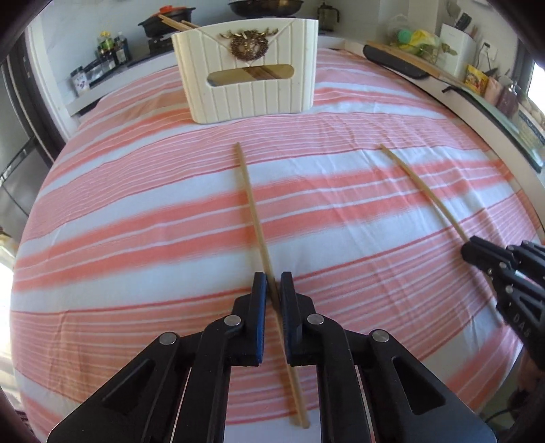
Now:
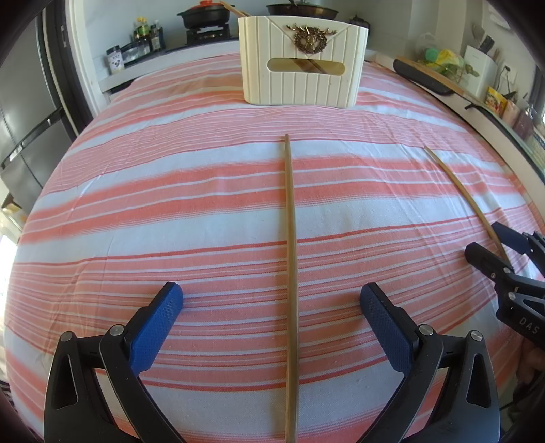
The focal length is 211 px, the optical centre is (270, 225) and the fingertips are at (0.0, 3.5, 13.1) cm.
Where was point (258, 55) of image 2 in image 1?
[195, 72]
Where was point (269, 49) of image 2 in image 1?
[205, 63]
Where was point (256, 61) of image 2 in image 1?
[195, 78]
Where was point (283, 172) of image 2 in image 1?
[221, 211]
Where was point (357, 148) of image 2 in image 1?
[307, 165]
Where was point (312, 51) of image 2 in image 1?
[253, 58]
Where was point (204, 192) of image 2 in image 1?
[146, 243]
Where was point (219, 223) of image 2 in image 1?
[159, 277]
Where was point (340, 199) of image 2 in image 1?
[278, 239]
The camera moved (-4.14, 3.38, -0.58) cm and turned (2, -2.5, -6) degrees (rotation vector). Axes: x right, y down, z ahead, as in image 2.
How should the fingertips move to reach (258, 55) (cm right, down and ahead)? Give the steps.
In image 1: (195, 72)
Lens distortion: too large to triangulate
Depth by eye ≈ 18.8 cm
Right of the camera ≈ -1.5 cm
Down from the camera ≈ -20.0 cm
Offset = (right, down, depth) - fingertips = (-1.5, -20.0, 18.8) - (0.0, 3.5, 13.1) = (-1.5, -23.5, 5.7) cm
Between the fingers? no
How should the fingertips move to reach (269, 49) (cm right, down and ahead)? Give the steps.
In image 1: (205, 63)
Lens distortion: too large to triangulate
Depth by eye ≈ 18.1 cm
Right of the camera ≈ -0.2 cm
Down from the camera ≈ -20.5 cm
Offset = (right, down, depth) - fingertips = (-0.2, -20.5, 18.1) - (0.0, 3.5, 13.1) = (-0.2, -24.0, 5.0) cm
Between the fingers? no
